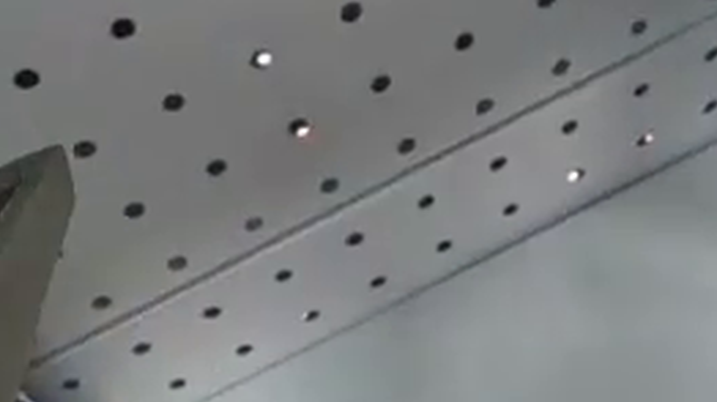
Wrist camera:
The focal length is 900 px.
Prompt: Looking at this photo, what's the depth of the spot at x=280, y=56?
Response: Approximately 8.8 inches

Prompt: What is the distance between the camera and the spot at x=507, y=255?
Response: Approximately 12.0 inches

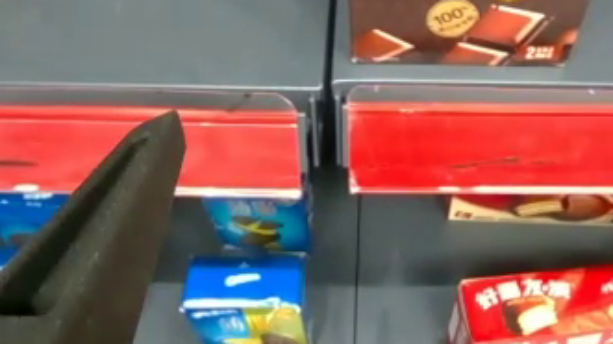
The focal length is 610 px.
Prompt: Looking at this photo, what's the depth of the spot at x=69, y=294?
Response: Approximately 3.3 inches

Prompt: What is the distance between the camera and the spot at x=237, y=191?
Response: Approximately 10.7 inches

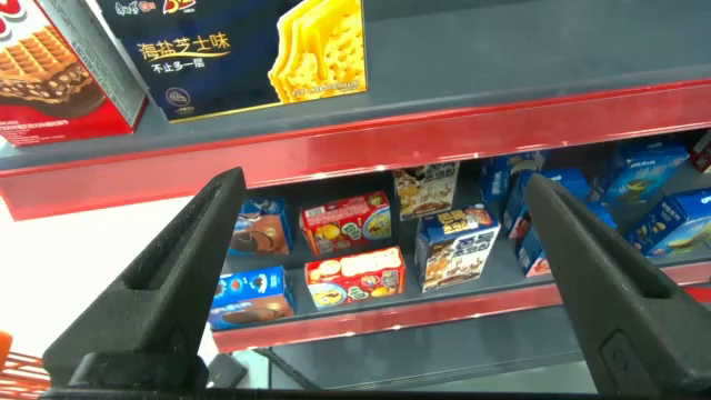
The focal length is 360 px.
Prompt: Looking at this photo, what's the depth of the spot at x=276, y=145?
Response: Approximately 10.5 inches

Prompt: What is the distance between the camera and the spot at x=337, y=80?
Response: Approximately 10.7 inches

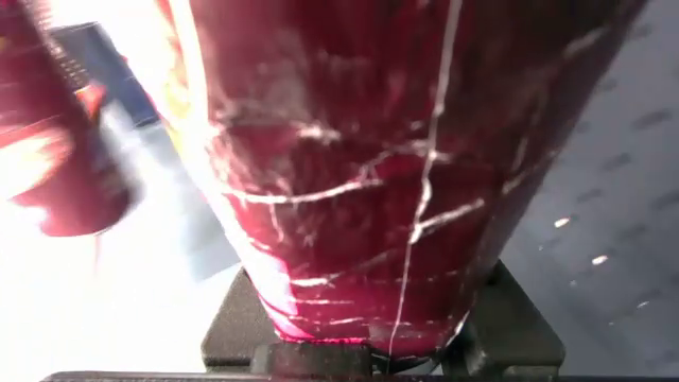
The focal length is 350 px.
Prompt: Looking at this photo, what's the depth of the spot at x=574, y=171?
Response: Approximately 7.5 inches

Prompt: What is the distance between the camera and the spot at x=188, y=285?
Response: Approximately 10.3 inches

